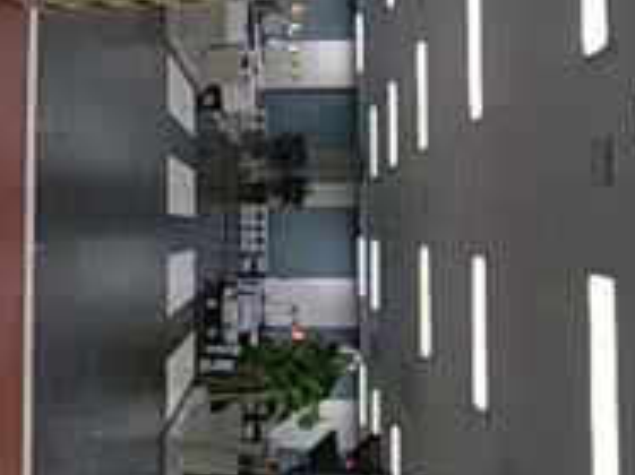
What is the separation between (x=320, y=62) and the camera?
9.009 metres

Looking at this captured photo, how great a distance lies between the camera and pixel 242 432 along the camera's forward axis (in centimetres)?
938.7

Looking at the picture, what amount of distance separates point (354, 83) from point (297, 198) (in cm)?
156.2

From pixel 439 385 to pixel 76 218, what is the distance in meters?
5.285

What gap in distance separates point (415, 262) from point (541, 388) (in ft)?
11.745

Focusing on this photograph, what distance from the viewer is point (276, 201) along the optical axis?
9081mm

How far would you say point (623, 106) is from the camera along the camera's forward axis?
3.888 metres

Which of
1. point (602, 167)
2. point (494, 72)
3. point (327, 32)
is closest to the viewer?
point (602, 167)

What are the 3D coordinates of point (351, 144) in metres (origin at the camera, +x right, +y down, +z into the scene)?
(0.373, -1.138, 9.079)

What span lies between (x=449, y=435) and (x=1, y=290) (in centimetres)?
576.8

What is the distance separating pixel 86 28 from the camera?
3.778m

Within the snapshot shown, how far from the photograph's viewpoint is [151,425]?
5.624 m

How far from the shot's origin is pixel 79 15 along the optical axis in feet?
11.910

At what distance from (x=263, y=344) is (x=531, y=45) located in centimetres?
500.6

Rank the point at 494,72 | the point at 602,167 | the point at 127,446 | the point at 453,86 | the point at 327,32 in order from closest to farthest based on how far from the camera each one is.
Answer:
the point at 602,167 → the point at 127,446 → the point at 494,72 → the point at 453,86 → the point at 327,32

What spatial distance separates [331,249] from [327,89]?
6.346ft

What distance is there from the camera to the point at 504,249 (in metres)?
5.924

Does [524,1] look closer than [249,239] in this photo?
Yes

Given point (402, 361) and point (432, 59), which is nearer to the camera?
point (432, 59)

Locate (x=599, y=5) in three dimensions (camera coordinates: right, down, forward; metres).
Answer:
(1.436, -1.217, 4.062)

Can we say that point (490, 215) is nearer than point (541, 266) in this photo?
No

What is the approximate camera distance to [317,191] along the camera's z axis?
9.090 m

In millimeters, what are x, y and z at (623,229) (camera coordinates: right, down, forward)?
(1466, -54, 3946)
